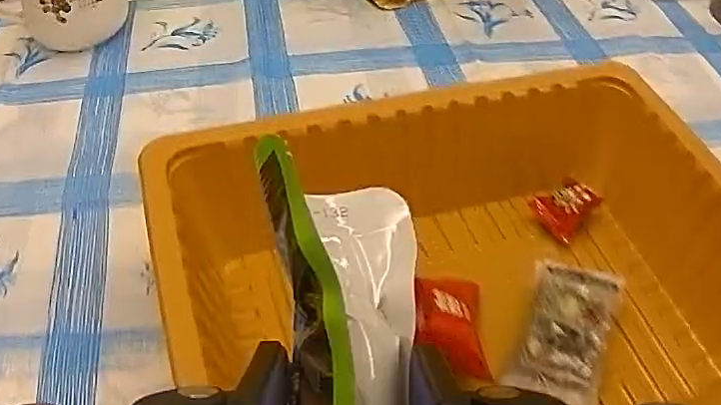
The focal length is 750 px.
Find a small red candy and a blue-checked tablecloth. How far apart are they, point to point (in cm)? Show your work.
Small red candy: at (562, 208), depth ≈ 39.0 cm
Blue-checked tablecloth: at (41, 187), depth ≈ 41.9 cm
Gap in the image plane ≈ 29.9 cm
Depth gap = 41.9 − 39.0 = 2.9 cm
Straight-line distance = √(gap in the image plane² + depth gap²) = √(29.9² + 2.9²) = 30.0 cm
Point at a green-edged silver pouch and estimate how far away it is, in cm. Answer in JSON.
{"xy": [360, 306], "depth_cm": 13.9}
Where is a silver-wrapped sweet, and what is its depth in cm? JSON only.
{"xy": [562, 331], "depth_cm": 32.2}
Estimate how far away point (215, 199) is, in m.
0.36
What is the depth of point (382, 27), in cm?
55.8
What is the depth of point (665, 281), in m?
0.37
